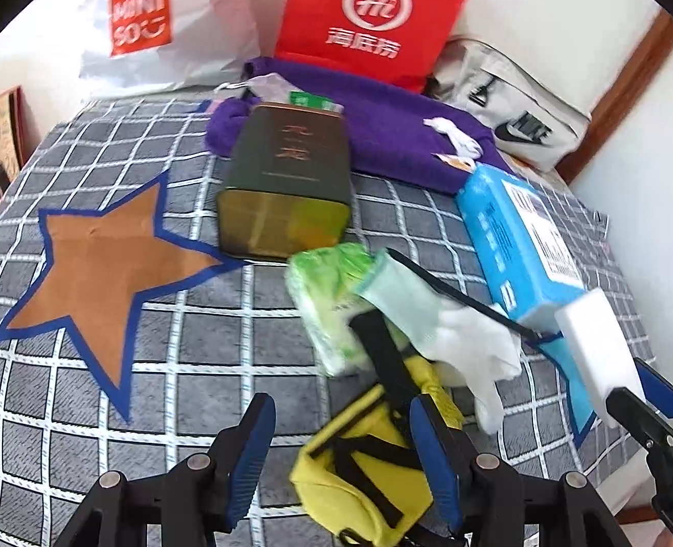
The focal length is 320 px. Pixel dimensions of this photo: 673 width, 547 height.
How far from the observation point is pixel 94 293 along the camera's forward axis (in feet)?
0.533

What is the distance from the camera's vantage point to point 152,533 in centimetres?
9.8

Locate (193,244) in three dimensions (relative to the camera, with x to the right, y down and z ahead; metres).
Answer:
(-0.100, -0.023, 0.205)

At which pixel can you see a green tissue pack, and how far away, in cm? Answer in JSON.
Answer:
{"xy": [328, 303], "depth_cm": 17.7}

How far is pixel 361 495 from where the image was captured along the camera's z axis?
0.117 meters

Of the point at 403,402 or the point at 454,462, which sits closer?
the point at 454,462

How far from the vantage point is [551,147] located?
0.464m

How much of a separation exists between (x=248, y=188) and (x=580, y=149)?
2.748ft

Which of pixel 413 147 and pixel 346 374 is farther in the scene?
pixel 413 147

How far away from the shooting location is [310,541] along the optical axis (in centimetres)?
11.9

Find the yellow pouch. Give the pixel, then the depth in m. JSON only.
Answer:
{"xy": [372, 473], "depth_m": 0.139}

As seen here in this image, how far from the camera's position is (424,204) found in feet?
0.983

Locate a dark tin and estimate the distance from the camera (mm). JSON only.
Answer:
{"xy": [292, 190], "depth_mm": 170}

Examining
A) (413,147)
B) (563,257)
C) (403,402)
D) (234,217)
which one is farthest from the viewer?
(413,147)

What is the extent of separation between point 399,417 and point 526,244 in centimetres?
17.2

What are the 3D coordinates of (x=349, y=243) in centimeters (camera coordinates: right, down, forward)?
(0.8, -1.9, 20.5)

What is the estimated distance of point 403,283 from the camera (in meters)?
0.205

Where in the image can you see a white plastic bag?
(169, 21)

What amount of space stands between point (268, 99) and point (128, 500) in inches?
14.39

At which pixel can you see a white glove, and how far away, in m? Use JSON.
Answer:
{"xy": [471, 344], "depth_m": 0.176}

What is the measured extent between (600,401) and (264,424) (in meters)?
0.183

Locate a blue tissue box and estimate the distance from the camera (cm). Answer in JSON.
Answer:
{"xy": [517, 252], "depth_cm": 22.4}

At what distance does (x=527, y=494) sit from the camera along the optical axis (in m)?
0.056
